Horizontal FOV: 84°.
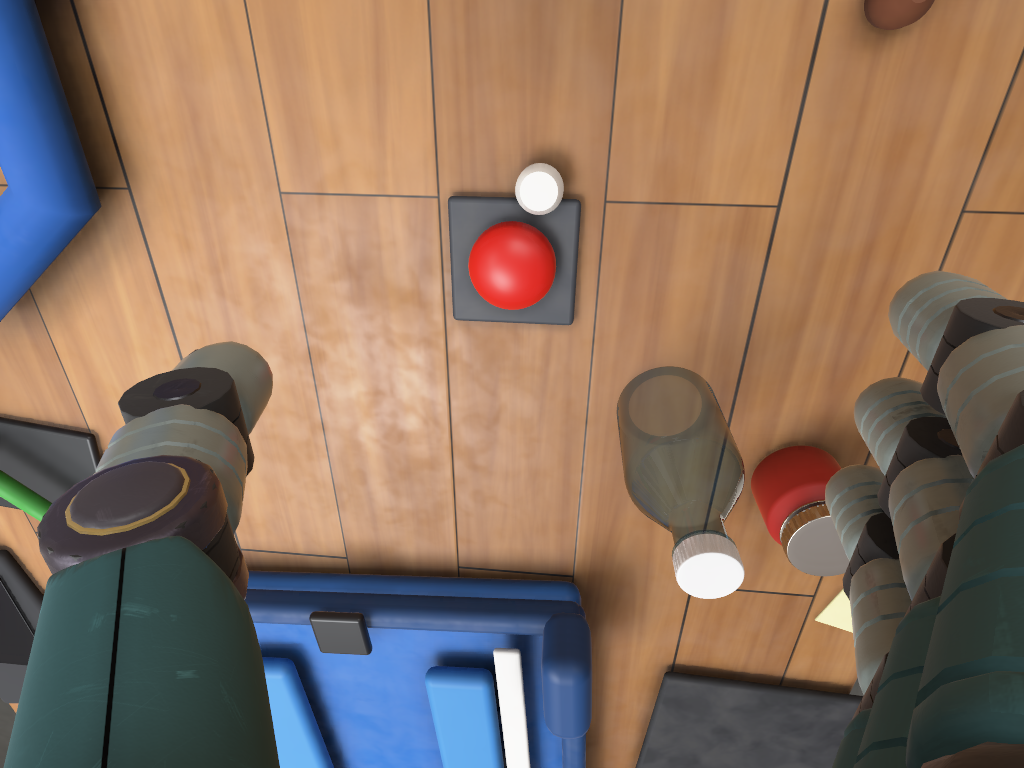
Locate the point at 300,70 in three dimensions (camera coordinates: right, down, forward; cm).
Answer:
(-15.4, -22.9, 41.2)

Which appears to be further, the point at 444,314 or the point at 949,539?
the point at 444,314

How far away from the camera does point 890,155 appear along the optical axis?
401mm

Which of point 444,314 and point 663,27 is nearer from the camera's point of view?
point 663,27

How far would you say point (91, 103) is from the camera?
43.7cm

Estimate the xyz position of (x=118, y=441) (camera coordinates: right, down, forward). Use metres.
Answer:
(-0.105, 0.015, 0.150)

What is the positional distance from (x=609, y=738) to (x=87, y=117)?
90.0cm

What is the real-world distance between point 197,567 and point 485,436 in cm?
44.2

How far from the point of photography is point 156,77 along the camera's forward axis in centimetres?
42.4

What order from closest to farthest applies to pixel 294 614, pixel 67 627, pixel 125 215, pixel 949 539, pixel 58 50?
pixel 67 627 → pixel 949 539 → pixel 58 50 → pixel 125 215 → pixel 294 614

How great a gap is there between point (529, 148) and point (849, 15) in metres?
0.222

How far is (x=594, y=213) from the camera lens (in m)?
0.440

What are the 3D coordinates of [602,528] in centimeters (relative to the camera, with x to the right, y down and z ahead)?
(9.5, 15.2, 59.4)

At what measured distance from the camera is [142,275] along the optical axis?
0.504 meters

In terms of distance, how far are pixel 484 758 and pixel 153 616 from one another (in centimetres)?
73.8

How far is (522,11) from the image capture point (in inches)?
15.00

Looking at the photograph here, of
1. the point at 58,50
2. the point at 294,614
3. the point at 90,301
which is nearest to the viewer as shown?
the point at 58,50

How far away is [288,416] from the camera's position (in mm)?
564

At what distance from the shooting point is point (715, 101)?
1.297 feet

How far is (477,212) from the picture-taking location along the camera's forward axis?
0.440m

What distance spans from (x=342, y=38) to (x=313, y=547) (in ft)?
1.679

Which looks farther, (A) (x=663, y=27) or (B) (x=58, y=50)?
(B) (x=58, y=50)

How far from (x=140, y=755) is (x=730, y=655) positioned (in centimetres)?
72.1
